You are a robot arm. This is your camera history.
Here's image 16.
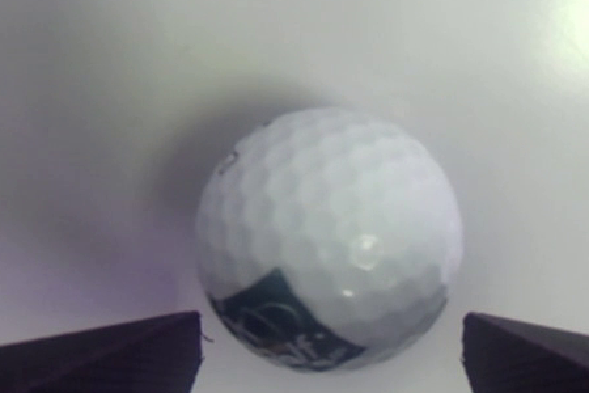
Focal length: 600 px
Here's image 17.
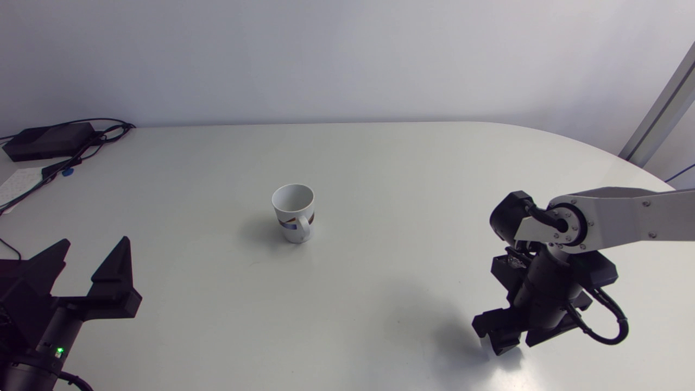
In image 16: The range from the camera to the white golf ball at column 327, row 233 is 9.5 cm.
